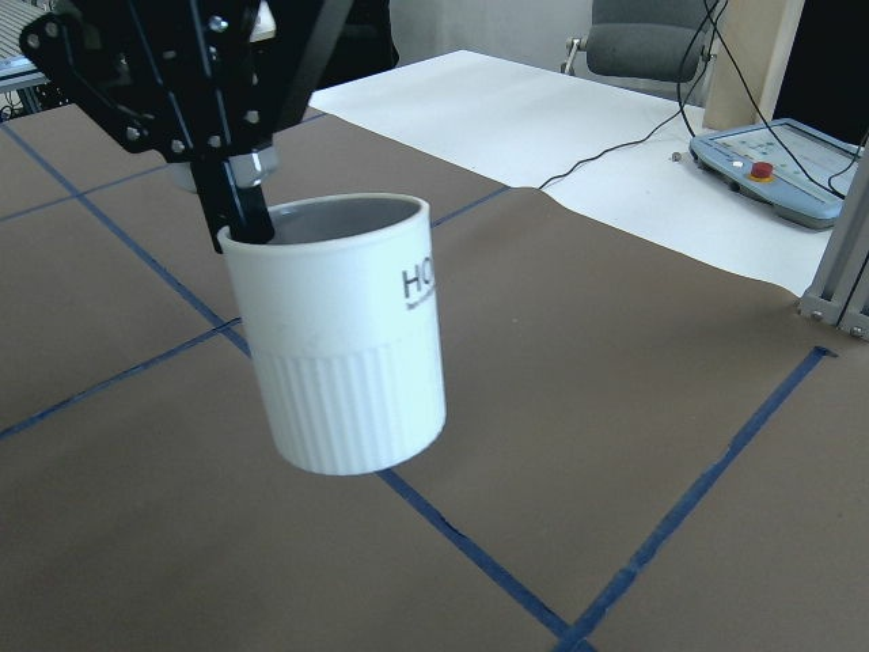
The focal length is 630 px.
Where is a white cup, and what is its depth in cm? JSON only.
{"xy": [336, 298], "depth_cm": 22.7}
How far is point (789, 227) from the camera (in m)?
0.887
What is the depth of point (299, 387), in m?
0.244
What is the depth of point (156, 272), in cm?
67.0
